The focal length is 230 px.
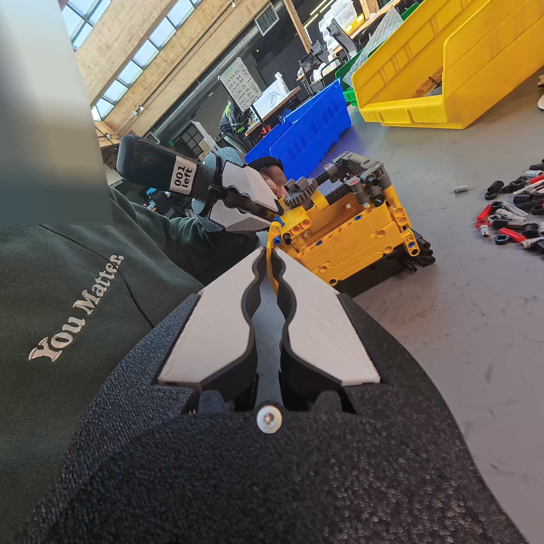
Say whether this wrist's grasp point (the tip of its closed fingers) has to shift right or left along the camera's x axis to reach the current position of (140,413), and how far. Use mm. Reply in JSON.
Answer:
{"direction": "left", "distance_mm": 32}

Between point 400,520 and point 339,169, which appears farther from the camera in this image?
point 339,169

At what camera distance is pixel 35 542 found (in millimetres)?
39

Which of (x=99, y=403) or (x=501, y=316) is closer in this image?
(x=99, y=403)

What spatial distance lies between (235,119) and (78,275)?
366.1 cm

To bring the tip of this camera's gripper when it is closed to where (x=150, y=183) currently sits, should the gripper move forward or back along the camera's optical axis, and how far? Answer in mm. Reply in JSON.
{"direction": "forward", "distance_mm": 94}

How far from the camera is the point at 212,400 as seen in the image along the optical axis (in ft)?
0.191

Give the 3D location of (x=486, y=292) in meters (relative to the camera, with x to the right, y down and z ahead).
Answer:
(0.139, 0.013, 0.148)

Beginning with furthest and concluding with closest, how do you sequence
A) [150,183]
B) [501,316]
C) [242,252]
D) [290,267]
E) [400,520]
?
[242,252] → [150,183] → [501,316] → [290,267] → [400,520]

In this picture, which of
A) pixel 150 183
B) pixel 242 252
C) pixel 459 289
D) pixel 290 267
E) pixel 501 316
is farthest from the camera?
pixel 242 252

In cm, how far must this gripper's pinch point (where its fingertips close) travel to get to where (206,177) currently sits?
16.7

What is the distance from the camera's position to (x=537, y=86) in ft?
0.820

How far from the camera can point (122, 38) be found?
389.8cm

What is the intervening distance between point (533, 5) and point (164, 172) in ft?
1.299

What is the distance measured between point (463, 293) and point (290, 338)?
5.83 inches

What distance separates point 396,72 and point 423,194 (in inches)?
11.88

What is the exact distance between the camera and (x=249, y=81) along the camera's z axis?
1.980 m

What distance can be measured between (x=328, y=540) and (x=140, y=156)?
285 millimetres

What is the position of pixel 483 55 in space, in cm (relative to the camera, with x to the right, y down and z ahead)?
(21.6, -22.1, 23.4)

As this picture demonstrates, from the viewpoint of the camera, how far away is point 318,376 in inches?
2.59

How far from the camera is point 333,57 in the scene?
1.990 metres

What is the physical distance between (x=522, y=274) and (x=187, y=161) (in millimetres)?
312

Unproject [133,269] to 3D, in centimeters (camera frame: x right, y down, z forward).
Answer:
(-18.7, -0.4, 30.7)

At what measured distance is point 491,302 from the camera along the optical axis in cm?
14.3

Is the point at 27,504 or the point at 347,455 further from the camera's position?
the point at 27,504

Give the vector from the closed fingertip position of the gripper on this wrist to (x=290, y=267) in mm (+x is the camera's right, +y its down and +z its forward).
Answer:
(9, 12, -40)

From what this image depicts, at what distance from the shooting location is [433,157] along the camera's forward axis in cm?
28.0
